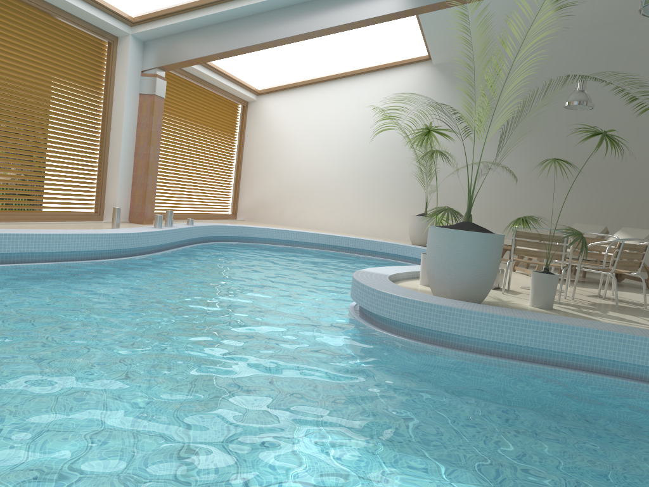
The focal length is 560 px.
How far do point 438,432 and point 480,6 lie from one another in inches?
353

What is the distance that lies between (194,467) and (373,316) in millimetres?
3002

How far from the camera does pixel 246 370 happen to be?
3.25m

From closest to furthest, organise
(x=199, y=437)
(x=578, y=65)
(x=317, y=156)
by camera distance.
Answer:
(x=199, y=437)
(x=578, y=65)
(x=317, y=156)

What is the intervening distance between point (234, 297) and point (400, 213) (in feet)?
28.0

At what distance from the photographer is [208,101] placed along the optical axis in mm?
12824

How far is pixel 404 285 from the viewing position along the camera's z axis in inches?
225

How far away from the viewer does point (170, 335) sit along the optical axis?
3818 mm

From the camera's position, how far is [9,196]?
7.75m

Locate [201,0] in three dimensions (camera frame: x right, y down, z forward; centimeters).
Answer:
(-187, -370, 859)

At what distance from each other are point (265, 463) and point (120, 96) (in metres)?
8.33

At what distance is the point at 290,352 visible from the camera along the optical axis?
3.72 metres

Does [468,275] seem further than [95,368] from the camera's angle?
Yes

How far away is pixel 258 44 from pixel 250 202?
5923 mm

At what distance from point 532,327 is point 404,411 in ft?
5.43

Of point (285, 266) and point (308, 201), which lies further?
point (308, 201)

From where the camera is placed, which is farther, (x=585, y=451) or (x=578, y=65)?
(x=578, y=65)

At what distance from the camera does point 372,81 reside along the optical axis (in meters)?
13.4

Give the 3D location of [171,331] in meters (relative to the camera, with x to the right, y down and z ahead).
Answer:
(-1.07, 0.61, 3.92)

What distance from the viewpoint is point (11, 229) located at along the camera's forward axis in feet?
19.6

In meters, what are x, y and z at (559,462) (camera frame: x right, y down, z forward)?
(1.03, 0.96, 2.47)

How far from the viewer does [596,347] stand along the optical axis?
4.00 meters

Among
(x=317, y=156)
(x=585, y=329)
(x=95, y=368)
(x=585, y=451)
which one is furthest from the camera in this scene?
(x=317, y=156)
